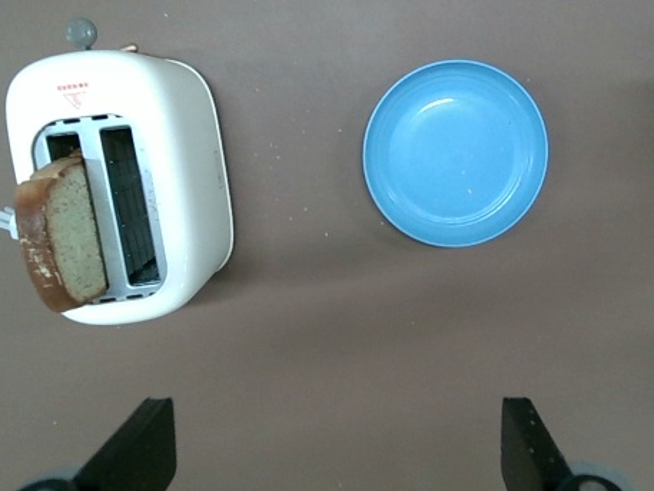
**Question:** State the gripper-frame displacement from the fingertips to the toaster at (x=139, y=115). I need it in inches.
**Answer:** 6.9 to the left, 4.1 up, 11.0 forward

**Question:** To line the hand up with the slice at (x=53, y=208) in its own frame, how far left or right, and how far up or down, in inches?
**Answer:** 8.5 to the left, 1.4 up

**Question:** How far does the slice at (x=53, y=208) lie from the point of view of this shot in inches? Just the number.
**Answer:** 15.1

